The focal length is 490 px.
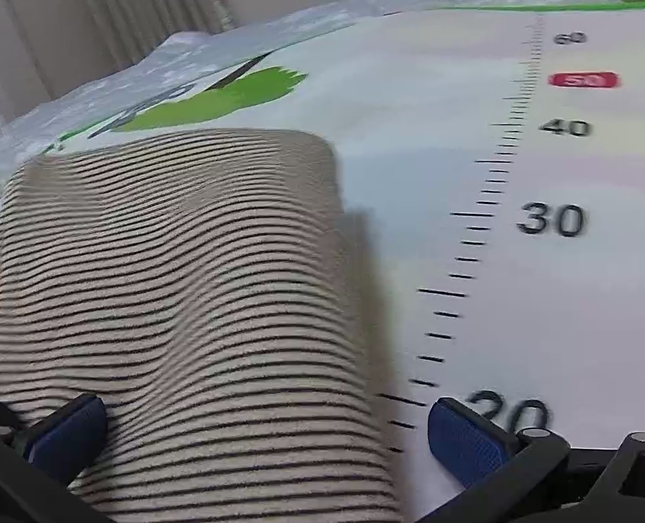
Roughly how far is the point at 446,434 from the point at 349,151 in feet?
0.75

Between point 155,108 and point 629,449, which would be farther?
point 155,108

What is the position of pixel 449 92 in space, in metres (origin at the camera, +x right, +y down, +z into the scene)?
(0.098, -0.127, 0.353)

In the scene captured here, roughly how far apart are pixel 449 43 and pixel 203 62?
55.3cm

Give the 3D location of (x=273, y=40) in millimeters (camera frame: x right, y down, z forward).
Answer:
(-74, -376, 787)

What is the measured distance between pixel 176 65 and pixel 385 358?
0.96m

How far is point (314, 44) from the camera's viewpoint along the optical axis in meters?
0.62

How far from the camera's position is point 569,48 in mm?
366

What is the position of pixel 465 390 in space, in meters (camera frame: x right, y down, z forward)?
(0.046, 0.040, 0.151)

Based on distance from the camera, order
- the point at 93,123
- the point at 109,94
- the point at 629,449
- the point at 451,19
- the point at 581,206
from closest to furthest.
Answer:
the point at 629,449 → the point at 581,206 → the point at 451,19 → the point at 93,123 → the point at 109,94

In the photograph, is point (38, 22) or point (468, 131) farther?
point (38, 22)

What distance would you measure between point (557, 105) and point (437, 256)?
168 millimetres

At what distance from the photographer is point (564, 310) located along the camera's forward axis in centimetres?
16.3

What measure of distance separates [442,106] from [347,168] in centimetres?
9.6

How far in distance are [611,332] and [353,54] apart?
1.463 ft

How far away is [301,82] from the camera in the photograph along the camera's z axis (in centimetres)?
48.7

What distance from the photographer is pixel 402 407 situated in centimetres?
15.3

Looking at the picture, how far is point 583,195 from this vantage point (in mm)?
207

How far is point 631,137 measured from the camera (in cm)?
23.3

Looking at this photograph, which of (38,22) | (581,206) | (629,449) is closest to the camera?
(629,449)

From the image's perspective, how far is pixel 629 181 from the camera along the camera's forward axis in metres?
0.20

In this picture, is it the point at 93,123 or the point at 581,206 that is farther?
the point at 93,123

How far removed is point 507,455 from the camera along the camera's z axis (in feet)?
0.30
